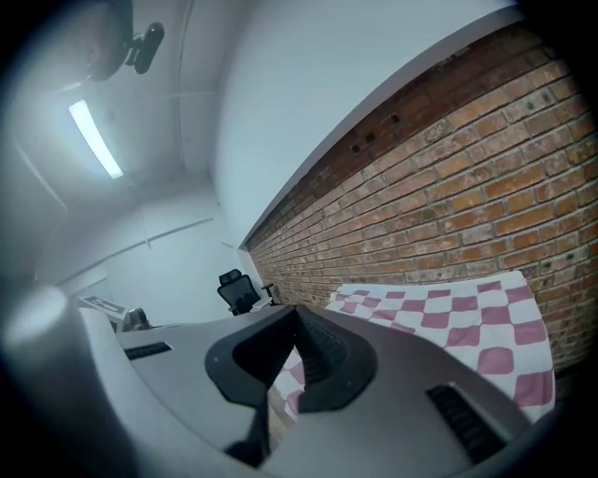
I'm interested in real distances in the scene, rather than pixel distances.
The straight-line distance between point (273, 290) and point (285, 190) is 65.2 inches.
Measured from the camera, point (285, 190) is 32.8 inches away.
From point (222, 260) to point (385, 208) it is 97.2 inches.
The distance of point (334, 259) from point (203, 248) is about 89.2 inches.
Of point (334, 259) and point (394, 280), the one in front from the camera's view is point (394, 280).
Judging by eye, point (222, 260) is 88.7 inches from the camera.
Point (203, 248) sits 83.8 inches from the camera.
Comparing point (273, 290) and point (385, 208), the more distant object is point (273, 290).
